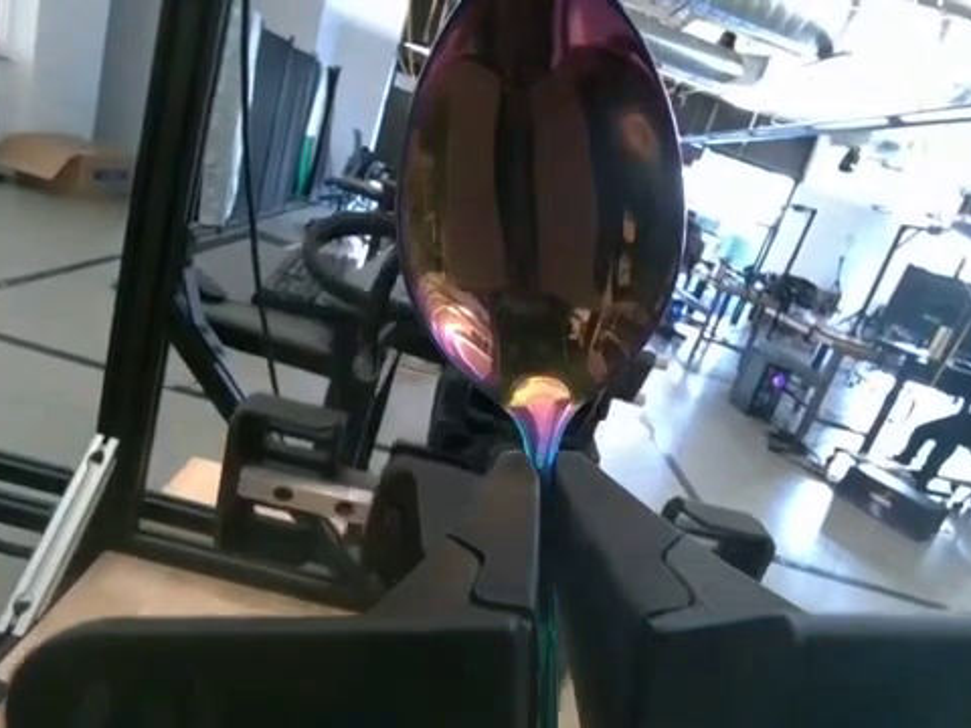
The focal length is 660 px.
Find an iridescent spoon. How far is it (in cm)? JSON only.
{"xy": [541, 180], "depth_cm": 11.0}
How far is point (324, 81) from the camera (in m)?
5.586
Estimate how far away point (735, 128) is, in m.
5.353
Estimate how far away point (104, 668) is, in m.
0.035
